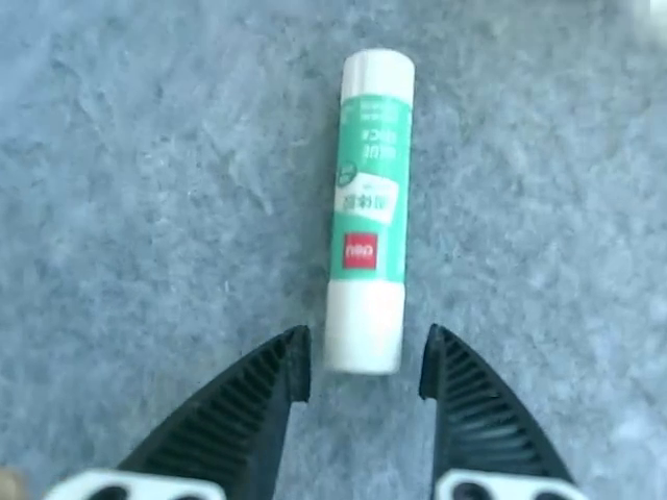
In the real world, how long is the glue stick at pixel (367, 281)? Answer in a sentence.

It measures roughly 8 centimetres.

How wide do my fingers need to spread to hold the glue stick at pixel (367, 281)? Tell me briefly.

Looks like 2 centimetres.

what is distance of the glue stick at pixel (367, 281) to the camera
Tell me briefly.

Around 11 centimetres.

